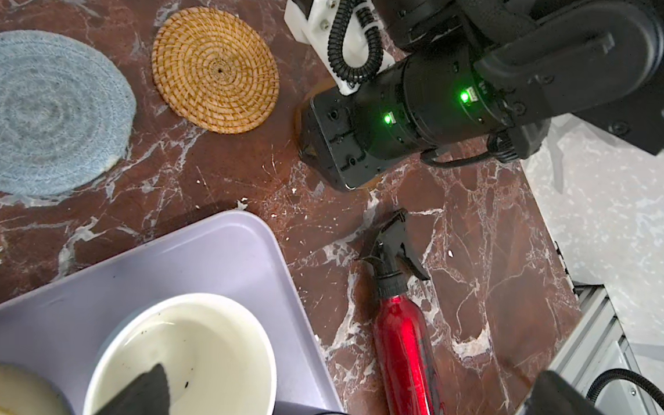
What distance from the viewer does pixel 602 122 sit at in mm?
148

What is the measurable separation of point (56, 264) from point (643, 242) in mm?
664

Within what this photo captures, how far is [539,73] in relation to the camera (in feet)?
0.462

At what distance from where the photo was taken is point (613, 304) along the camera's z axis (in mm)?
593

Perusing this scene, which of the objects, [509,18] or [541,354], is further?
[541,354]

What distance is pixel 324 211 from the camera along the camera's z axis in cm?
36.6

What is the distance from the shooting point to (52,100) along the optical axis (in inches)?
10.39

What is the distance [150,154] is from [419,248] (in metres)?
0.271

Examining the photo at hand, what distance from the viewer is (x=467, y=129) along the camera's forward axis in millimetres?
201

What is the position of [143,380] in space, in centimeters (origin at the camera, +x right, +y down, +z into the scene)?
(-4.2, 3.5, 9.3)

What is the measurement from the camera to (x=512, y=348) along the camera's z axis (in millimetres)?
464

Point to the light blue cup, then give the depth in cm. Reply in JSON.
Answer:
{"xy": [207, 368], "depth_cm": 27.0}

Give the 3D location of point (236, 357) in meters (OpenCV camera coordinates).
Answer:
(-0.054, 0.079, 0.237)

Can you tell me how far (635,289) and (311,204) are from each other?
514 mm

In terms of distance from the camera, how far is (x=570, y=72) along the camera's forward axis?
13.4cm

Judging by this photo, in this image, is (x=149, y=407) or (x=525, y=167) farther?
(x=525, y=167)

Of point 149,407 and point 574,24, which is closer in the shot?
point 149,407

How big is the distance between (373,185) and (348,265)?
0.083m
